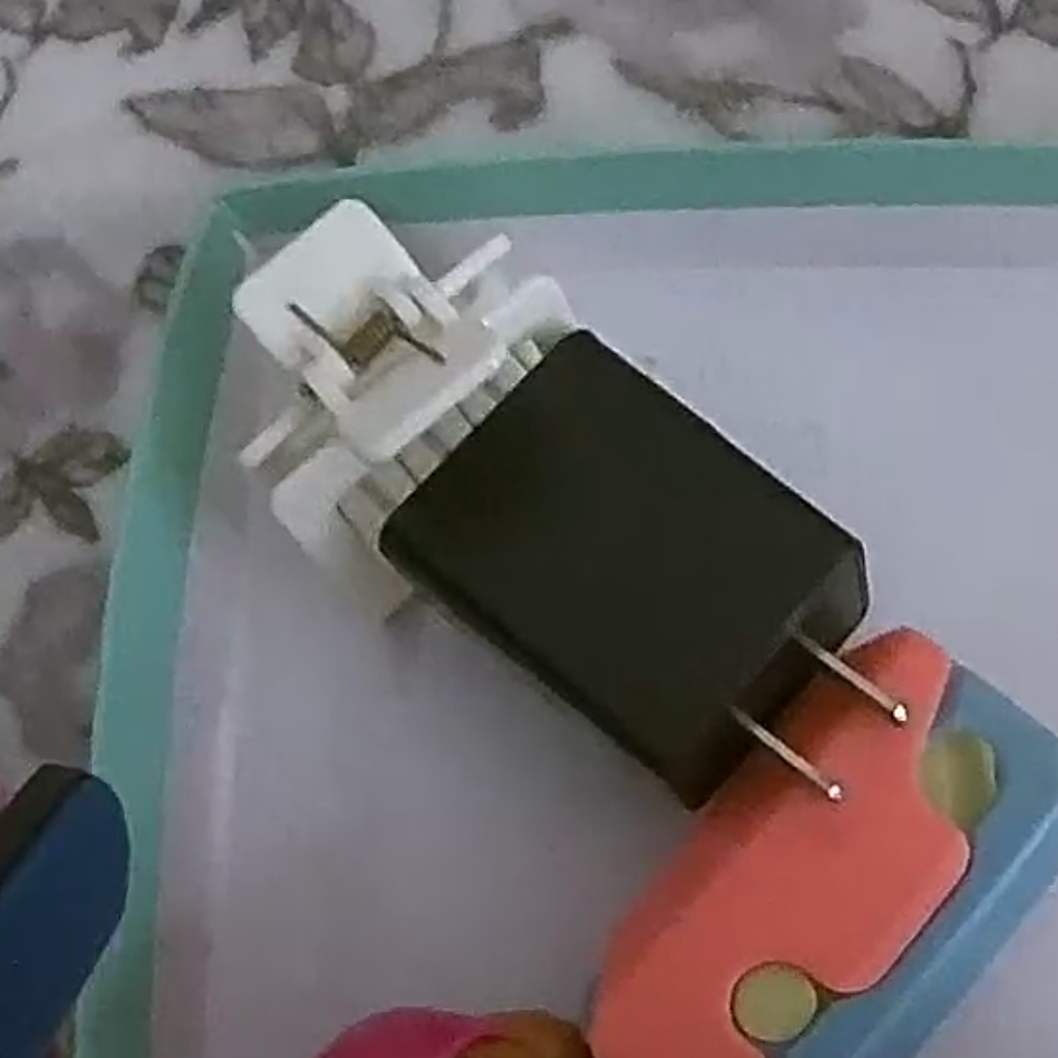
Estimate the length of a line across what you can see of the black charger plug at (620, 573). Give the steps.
True size ≈ 3.8 cm
Endpoints: (537, 677), (727, 442)
Size in pixels = √((727 - 537)² + (677 - 442)²) = 302 px
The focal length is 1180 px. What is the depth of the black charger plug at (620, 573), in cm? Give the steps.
Depth = focal length × true size / size in pixels = 1180 × 3.8 / 302 = 14.8 cm
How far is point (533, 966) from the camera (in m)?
0.159
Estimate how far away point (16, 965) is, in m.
0.082
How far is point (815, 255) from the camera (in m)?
0.193
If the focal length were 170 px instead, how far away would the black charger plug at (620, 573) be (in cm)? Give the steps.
Depth = focal length × true size / size in pixels = 170 × 3.8 / 302 = 2.1 cm
